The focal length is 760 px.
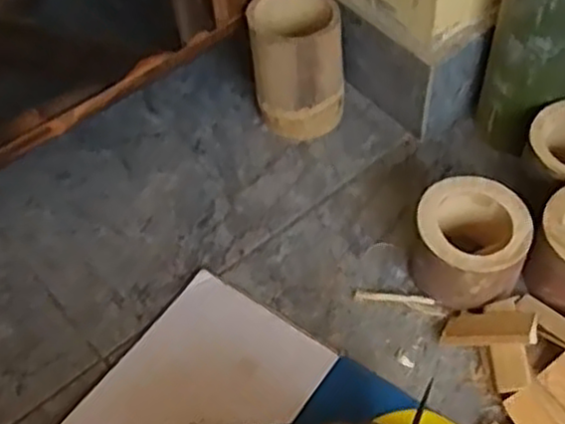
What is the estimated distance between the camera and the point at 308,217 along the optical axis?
0.705 m

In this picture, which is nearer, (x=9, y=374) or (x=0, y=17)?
(x=0, y=17)

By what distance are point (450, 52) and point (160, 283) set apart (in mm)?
332

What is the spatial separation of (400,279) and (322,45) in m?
0.219

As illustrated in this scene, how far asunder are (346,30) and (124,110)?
24.3cm

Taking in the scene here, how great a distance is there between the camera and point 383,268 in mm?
667

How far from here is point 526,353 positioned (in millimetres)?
576

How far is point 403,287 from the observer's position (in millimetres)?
655

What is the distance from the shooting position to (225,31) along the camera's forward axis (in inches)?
28.14

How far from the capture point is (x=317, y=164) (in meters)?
0.742

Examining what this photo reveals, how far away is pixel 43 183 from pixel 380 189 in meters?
0.325

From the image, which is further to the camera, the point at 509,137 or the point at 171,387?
the point at 509,137

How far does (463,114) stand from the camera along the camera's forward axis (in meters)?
0.772

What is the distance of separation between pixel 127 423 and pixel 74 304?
13.4 centimetres

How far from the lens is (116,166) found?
2.485 feet

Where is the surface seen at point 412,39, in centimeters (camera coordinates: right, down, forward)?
(11.7, -15.6, 68.1)

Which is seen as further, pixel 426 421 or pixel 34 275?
pixel 34 275

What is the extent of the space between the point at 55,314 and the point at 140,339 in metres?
0.089

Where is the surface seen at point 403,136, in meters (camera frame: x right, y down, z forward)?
(0.122, -0.076, 0.761)

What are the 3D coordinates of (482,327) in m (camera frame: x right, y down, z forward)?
(0.163, 0.094, 0.611)

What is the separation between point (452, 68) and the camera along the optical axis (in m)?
0.696

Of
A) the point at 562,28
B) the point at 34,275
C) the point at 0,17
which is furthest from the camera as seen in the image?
the point at 34,275

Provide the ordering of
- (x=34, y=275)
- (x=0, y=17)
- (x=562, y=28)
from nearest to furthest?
1. (x=0, y=17)
2. (x=562, y=28)
3. (x=34, y=275)
